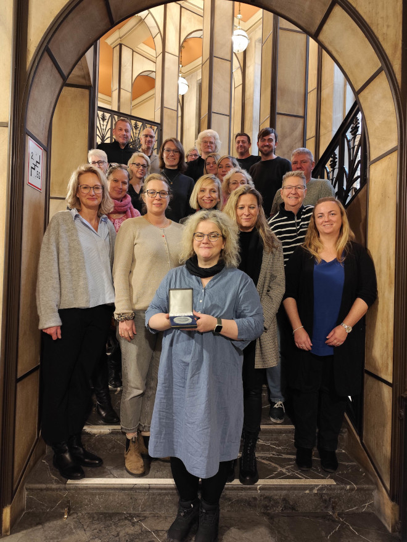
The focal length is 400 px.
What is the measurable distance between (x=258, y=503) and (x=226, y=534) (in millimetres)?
295

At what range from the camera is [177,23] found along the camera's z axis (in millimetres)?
9688

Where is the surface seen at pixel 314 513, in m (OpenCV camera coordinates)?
(0.62, 1.35, 2.24)

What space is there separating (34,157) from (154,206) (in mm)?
723

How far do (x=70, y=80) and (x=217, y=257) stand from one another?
3546mm

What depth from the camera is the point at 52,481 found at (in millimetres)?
2217

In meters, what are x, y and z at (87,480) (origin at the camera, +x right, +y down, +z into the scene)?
(-0.65, 1.17, 2.24)

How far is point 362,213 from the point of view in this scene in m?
2.70

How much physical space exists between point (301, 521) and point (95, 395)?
4.82 ft

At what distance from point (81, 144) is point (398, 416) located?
3.90m

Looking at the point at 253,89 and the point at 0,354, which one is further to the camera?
the point at 253,89

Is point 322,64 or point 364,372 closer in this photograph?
point 364,372

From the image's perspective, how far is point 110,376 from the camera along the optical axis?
299 cm

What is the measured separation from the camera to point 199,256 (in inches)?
73.6

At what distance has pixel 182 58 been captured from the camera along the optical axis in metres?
12.9

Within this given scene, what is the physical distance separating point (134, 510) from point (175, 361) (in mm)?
1012

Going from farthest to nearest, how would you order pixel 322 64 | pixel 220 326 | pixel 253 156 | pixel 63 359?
pixel 322 64 > pixel 253 156 > pixel 63 359 > pixel 220 326

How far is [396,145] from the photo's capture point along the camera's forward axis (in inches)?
89.2

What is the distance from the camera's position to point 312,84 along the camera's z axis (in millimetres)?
7285

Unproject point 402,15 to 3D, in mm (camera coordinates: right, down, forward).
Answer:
(1112, -1433, 2250)

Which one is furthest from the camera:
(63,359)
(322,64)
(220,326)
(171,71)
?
(171,71)

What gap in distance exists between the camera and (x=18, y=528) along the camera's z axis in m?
2.05
